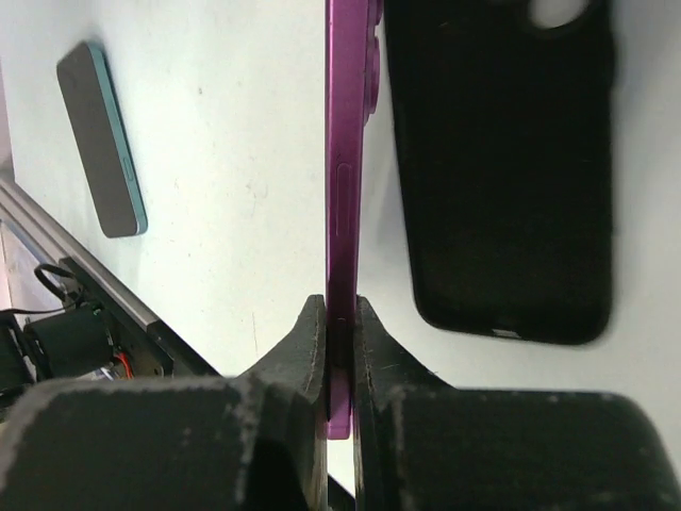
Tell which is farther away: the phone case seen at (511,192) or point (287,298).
Point (287,298)
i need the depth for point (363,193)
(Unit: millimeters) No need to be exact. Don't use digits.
Two hundred four millimetres
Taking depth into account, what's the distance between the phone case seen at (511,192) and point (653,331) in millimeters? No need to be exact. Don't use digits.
Sixty-eight millimetres
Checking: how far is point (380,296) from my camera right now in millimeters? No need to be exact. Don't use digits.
Two hundred eight millimetres
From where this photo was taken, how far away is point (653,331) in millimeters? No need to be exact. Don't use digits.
One hundred forty millimetres
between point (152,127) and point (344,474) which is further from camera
Point (152,127)
